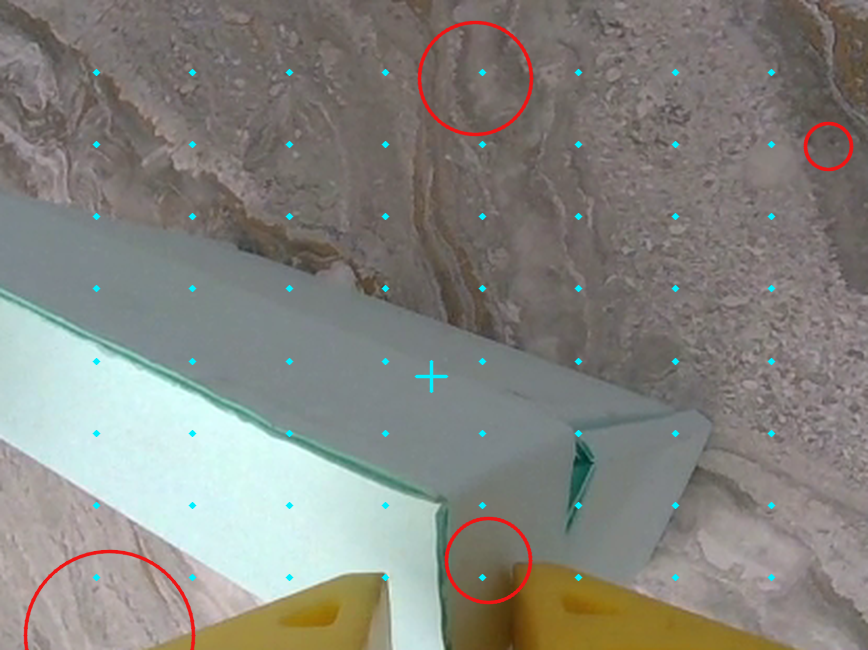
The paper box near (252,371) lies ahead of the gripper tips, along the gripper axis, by 4 centimeters.
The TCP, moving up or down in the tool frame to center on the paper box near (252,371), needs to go 1 centimeter up.
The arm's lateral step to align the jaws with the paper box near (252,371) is 3 centimeters left.
